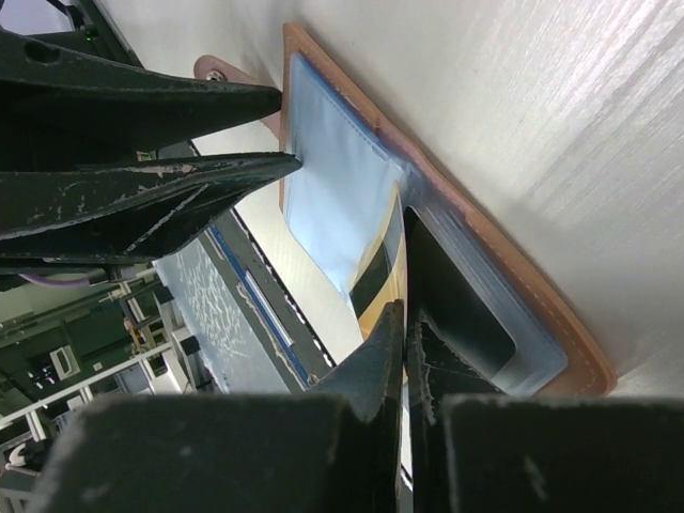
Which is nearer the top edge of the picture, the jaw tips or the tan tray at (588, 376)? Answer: the jaw tips
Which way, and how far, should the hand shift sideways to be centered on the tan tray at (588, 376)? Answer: right: 46 millimeters
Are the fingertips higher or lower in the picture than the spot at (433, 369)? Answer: higher
